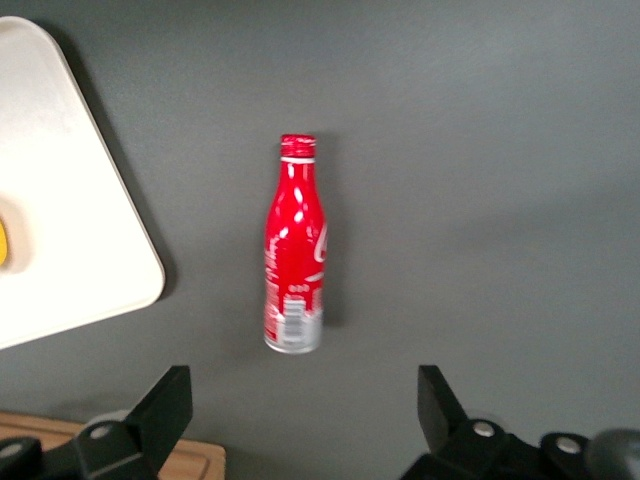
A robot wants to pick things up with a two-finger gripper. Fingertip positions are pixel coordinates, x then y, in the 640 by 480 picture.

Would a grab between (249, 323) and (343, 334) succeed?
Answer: No

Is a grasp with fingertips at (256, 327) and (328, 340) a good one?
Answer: No

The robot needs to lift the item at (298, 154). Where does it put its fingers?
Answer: [[256, 241], [338, 245]]

